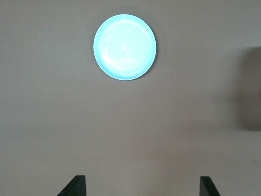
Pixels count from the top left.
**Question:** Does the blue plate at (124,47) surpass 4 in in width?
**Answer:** yes

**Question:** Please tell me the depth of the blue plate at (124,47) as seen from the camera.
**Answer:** about 22.7 in

